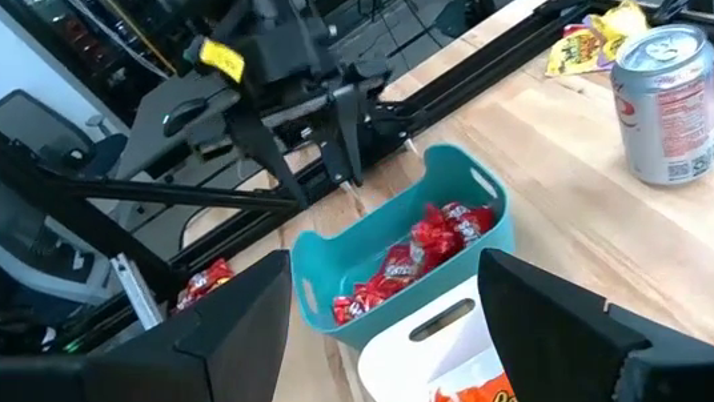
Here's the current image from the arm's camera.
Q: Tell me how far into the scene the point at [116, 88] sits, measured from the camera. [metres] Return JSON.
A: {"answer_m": 3.330}
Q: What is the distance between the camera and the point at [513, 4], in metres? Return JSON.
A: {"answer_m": 0.733}
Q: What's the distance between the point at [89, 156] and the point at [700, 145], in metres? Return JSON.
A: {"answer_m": 3.485}
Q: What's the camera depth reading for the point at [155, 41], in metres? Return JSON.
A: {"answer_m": 2.823}
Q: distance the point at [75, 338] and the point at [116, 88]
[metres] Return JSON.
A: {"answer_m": 3.201}
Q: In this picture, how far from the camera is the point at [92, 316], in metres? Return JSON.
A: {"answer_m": 0.702}
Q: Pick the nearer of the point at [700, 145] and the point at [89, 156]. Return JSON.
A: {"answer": "point at [700, 145]"}
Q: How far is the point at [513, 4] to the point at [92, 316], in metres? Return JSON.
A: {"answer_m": 0.878}
